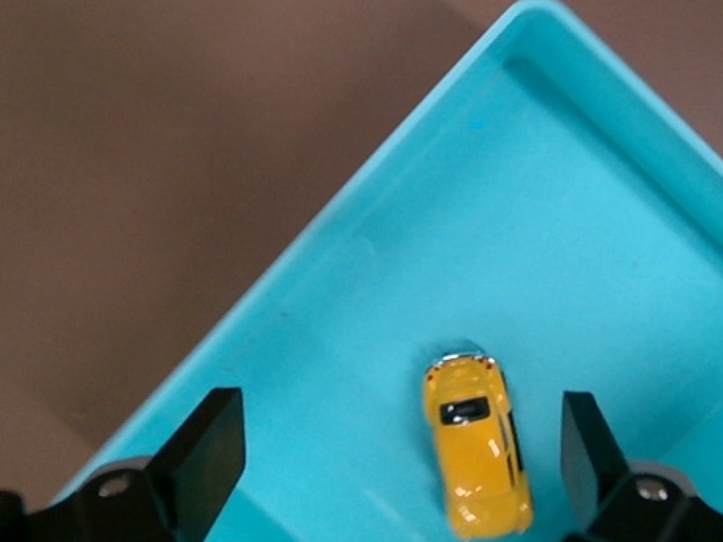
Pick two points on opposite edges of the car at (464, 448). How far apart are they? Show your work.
Actual size: about 4.1 cm
Opposite edges: (436, 455), (516, 437)
Size in the image = sqrt((516 - 436)^2 + (455 - 437)^2) = 82 px
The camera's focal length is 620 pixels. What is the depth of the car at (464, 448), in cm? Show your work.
Distance = focal length * actual size / size in the image = 620 * 4.1 / 82 = 31.0 cm
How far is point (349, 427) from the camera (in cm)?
35.6
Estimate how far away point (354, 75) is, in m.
0.331
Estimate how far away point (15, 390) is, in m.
0.363
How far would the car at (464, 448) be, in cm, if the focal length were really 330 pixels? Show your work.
Distance = focal length * actual size / size in the image = 330 * 4.1 / 82 = 16.5 cm
